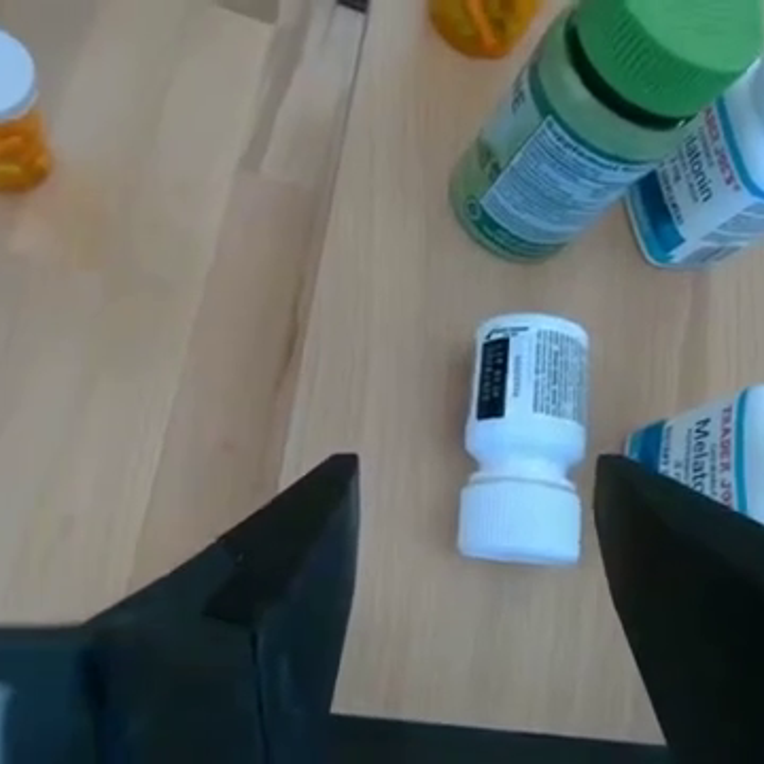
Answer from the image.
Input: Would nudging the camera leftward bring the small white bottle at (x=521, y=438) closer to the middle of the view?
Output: no
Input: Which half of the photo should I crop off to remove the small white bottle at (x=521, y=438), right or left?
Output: right
